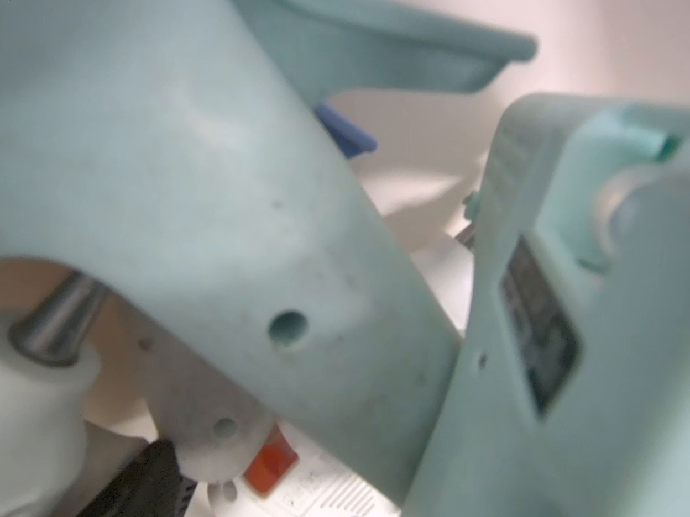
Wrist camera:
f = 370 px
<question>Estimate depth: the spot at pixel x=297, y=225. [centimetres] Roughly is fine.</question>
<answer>5 cm</answer>
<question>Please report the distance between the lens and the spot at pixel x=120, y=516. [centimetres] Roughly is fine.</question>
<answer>7 cm</answer>
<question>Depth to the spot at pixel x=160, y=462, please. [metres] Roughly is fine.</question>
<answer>0.09 m</answer>
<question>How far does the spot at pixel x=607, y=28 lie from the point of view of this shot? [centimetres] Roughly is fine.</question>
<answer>10 cm</answer>
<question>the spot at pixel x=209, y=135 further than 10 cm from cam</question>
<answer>no</answer>
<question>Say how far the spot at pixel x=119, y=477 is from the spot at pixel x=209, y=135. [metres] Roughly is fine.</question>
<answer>0.07 m</answer>
